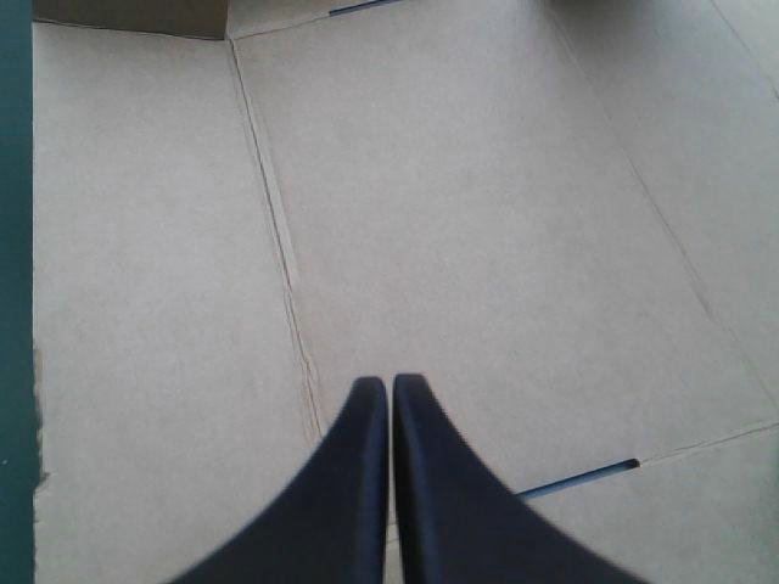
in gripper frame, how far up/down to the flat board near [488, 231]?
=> down: 3.6 centimetres
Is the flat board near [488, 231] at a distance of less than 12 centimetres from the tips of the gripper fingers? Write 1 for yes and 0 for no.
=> 0
